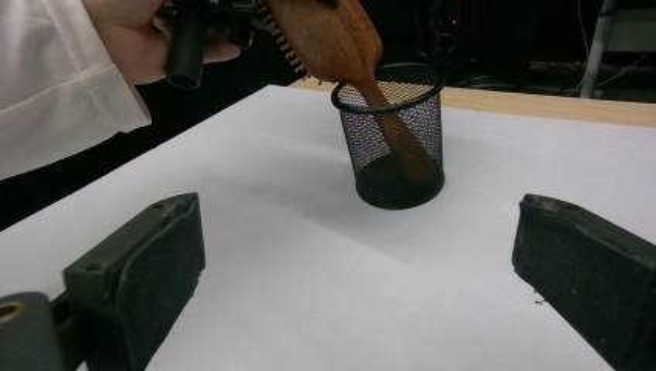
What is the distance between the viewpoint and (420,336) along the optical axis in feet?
0.655

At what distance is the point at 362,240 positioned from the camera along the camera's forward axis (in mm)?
272

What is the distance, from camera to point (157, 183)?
43.1 cm

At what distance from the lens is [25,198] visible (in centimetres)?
73.8

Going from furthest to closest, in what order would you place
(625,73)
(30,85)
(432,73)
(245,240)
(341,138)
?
1. (625,73)
2. (341,138)
3. (245,240)
4. (432,73)
5. (30,85)

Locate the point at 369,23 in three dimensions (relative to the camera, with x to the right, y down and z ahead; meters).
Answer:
(0.036, -0.139, 0.290)

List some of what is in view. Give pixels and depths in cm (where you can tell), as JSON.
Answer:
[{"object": "black mesh cup", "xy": [398, 146]}, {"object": "wooden hairbrush", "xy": [351, 57], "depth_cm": 27.4}, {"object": "white table", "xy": [310, 309], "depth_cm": 23.2}]

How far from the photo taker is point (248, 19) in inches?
11.40

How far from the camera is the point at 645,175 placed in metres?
0.257

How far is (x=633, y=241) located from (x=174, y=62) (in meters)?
0.277

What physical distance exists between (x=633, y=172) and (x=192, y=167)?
455 millimetres

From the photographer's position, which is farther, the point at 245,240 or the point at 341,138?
the point at 341,138

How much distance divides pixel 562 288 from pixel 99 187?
1.734ft

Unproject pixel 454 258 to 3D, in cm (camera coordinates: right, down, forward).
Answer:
(9.0, 5.2, 23.7)

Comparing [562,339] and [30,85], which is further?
[30,85]

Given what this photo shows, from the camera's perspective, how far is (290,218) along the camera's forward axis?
31.5 centimetres

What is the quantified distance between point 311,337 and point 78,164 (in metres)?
0.813

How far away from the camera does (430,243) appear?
0.833ft
